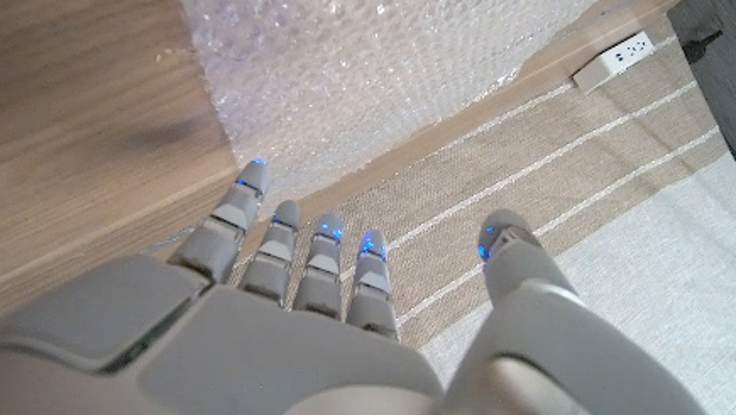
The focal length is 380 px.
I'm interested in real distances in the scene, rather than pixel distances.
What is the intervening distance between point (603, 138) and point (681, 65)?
314 mm

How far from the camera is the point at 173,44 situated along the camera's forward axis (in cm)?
14.1

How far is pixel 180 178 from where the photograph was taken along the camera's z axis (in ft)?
0.767

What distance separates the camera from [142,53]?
0.135m

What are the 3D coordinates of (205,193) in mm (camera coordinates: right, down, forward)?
(-122, -9, 275)

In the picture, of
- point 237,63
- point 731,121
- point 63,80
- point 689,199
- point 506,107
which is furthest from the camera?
point 731,121

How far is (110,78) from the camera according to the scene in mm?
136

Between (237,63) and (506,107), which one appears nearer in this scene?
(237,63)

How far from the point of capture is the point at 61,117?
0.455ft

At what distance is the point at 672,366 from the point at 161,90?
955mm

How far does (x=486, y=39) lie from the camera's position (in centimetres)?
32.8

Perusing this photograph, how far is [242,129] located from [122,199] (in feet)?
0.259

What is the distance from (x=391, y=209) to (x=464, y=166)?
0.555ft

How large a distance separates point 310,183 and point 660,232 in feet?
2.549

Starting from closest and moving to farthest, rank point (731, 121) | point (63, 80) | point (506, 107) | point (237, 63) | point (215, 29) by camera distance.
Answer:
point (63, 80), point (215, 29), point (237, 63), point (506, 107), point (731, 121)

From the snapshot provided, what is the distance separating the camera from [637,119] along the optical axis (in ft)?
2.828

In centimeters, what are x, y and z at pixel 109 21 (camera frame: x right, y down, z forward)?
(-8.2, -5.4, 11.7)

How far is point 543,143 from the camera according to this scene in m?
0.787

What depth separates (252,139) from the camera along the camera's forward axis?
0.799 ft

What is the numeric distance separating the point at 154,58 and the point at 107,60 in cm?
1.6

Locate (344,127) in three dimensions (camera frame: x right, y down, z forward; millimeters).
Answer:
(-21, -61, 319)

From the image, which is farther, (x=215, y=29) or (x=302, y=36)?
(x=302, y=36)

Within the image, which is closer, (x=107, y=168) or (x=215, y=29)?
(x=215, y=29)
